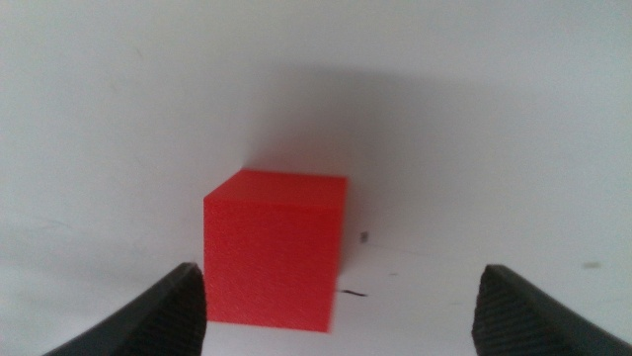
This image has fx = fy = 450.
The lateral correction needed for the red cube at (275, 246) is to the left.
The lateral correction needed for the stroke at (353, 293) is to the right.
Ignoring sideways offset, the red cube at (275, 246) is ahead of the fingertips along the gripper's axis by 35mm.
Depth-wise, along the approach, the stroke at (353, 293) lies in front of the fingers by 75mm.
